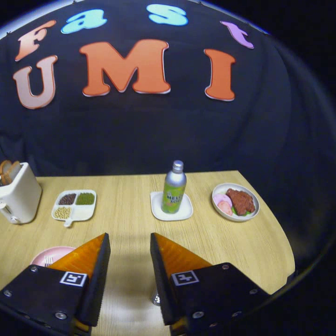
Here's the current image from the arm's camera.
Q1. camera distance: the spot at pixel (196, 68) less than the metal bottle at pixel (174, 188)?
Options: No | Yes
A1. No

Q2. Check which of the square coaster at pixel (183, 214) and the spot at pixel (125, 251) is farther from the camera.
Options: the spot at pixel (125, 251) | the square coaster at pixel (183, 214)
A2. the square coaster at pixel (183, 214)

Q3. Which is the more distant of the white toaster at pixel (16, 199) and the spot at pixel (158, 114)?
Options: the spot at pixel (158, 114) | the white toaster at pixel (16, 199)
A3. the spot at pixel (158, 114)

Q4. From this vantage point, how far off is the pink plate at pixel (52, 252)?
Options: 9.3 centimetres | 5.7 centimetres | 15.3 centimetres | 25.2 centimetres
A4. 25.2 centimetres

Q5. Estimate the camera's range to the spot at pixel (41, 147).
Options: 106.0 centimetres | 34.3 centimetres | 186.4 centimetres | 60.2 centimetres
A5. 60.2 centimetres

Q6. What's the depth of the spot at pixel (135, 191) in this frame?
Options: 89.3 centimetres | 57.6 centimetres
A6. 57.6 centimetres

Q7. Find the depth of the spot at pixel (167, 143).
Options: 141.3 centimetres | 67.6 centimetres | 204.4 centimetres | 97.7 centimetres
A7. 67.6 centimetres

